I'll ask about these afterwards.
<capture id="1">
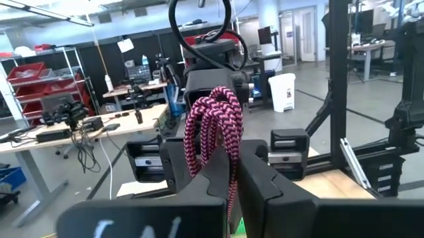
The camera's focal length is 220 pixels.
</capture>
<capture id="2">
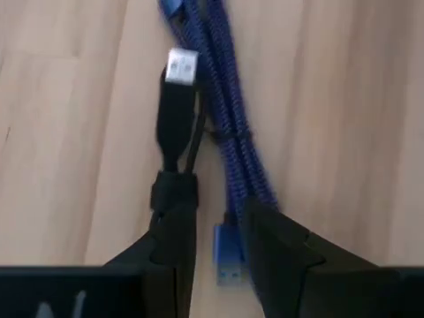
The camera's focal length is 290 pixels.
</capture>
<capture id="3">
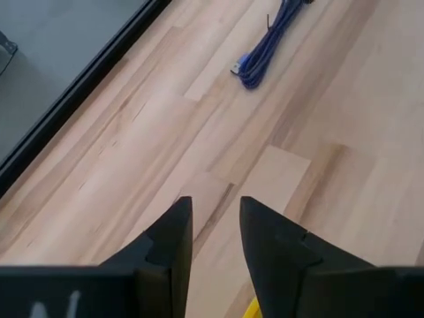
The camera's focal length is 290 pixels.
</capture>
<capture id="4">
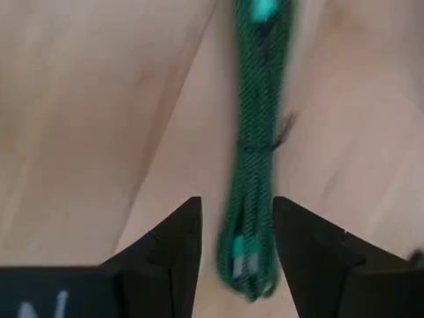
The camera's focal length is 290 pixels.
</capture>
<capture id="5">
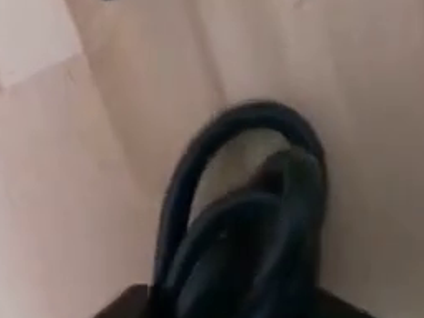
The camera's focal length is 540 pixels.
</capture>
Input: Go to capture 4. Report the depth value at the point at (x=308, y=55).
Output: 0.14m.
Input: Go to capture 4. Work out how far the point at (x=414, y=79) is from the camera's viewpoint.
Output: 0.16m.
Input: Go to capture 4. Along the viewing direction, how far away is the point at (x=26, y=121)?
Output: 0.12m.
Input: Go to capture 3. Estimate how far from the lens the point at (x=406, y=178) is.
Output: 0.23m.
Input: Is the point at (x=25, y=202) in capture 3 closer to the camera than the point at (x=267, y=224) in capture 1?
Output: Nope.
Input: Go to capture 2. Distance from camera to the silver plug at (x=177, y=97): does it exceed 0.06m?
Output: Yep.
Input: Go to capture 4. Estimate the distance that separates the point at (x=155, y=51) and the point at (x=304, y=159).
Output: 0.09m.
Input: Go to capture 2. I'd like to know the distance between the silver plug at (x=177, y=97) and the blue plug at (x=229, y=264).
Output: 0.08m.
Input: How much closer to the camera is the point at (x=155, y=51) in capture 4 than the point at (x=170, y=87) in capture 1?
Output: 3.79m.
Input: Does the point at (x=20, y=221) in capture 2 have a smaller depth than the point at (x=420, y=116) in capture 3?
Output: Yep.
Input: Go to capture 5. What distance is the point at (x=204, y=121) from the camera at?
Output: 0.10m.
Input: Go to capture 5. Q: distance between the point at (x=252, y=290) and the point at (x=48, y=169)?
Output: 0.06m.
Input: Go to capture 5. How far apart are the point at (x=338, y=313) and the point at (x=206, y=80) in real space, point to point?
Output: 0.05m.
